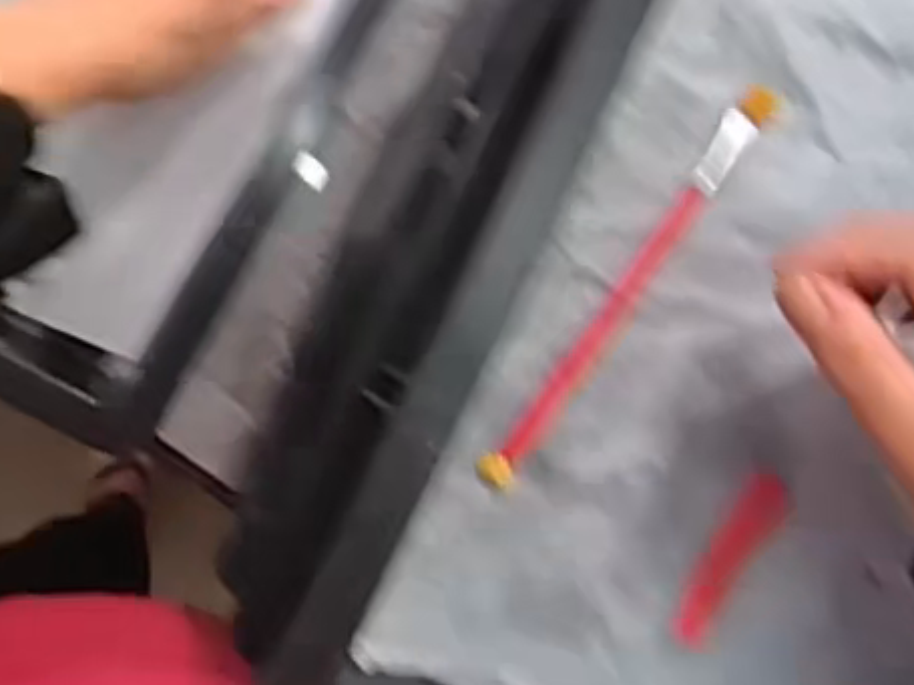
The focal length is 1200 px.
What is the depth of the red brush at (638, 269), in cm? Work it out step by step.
Opposite edges: (768, 88), (485, 486)
Physical size parallel to the image plane ≈ 16.3 cm
Size in pixels = sqrt((768 - 485)^2 + (486 - 88)^2) = 488 px
Depth = focal length * physical size / size in pixels = 1200 * 16.3 / 488 = 40.1 cm
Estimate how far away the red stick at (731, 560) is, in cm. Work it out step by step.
Opposite edges: (782, 479), (674, 638)
Physical size parallel to the image plane ≈ 6.4 cm
Size in pixels = sqrt((782 - 674)^2 + (638 - 479)^2) = 192 px
Depth = focal length * physical size / size in pixels = 1200 * 6.4 / 192 = 40.0 cm
